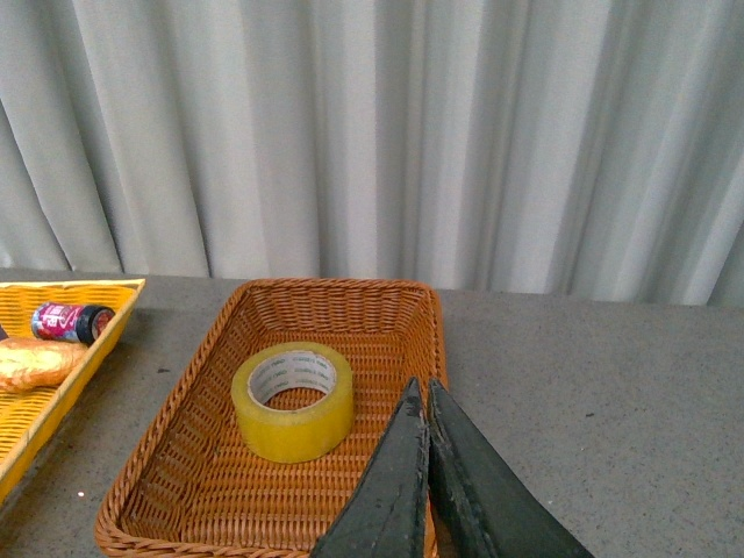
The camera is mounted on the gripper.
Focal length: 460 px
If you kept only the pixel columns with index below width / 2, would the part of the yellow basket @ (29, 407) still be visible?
yes

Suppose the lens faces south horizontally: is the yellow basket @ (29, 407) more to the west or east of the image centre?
east

